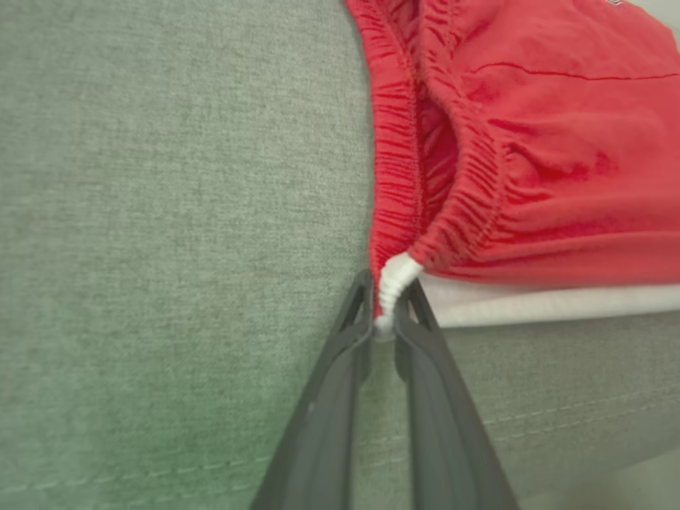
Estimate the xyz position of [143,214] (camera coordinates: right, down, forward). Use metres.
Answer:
(-0.055, -0.011, 0.104)

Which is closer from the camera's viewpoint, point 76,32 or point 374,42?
point 76,32

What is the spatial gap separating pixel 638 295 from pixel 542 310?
5.7 centimetres

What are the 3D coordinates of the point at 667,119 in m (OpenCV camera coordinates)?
(0.189, -0.080, 0.176)

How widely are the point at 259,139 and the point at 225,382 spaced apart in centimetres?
7.7

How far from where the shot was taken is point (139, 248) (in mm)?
100

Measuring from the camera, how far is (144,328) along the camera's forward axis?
0.094 m

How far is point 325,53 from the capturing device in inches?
5.56

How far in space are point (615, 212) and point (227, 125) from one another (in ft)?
0.522

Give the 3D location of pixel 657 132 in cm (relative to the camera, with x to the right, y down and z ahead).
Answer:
(17.1, -6.8, 16.5)

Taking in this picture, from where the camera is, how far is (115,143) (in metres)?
0.110

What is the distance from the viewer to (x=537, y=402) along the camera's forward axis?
113 mm

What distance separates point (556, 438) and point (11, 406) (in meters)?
0.161

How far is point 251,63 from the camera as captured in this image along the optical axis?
132mm

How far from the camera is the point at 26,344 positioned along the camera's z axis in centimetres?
8.9

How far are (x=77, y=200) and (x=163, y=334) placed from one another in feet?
0.149

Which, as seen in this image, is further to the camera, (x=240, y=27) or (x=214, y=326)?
(x=240, y=27)

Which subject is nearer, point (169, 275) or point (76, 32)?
point (169, 275)

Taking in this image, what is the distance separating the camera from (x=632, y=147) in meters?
0.156

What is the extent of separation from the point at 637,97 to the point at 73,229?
266 mm

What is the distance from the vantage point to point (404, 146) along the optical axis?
131mm

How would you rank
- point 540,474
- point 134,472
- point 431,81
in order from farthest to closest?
point 431,81
point 540,474
point 134,472

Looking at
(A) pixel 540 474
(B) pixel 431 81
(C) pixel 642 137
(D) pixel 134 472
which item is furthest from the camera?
(C) pixel 642 137
